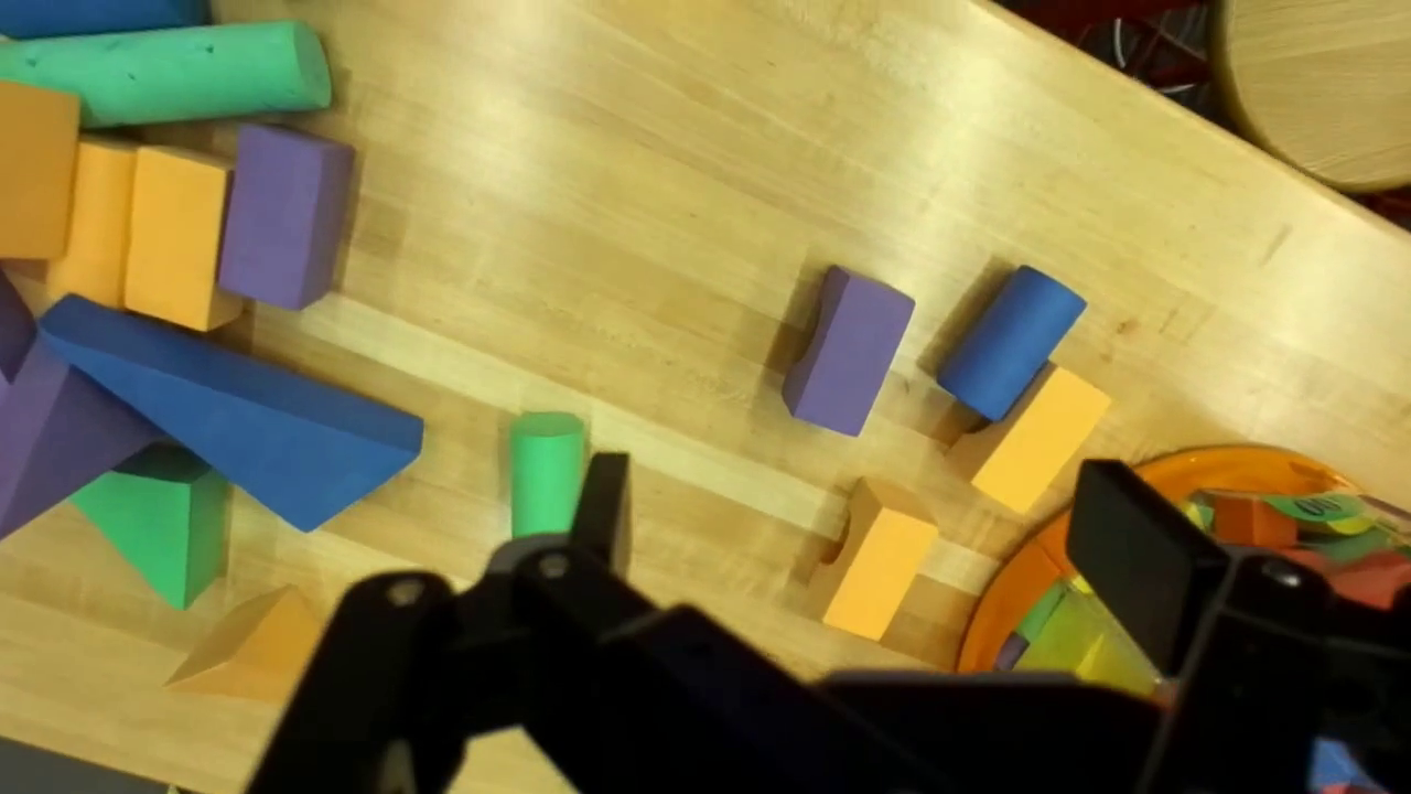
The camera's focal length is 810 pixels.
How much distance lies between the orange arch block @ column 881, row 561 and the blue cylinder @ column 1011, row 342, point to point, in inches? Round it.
5 in

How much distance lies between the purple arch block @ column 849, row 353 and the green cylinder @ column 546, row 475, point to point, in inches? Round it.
6 in

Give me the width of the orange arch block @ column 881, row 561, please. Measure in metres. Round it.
0.04 m

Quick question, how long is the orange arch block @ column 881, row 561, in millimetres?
85 mm

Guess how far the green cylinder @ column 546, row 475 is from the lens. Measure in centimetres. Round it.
41 cm

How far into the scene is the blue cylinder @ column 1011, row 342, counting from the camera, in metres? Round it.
0.41 m

